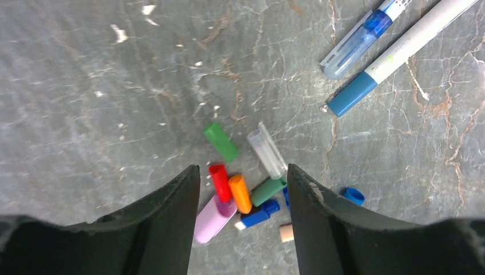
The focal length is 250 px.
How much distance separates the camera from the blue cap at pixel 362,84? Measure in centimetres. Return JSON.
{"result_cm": 15.1}
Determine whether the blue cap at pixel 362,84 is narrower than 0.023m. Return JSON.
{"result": true}
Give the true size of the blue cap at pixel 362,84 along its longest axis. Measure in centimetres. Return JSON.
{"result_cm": 3.0}
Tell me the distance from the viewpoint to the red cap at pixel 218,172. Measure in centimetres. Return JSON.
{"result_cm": 19.0}
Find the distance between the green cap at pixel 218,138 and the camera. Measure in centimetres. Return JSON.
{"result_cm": 17.6}
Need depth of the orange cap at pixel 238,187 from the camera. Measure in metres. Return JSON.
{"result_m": 0.192}
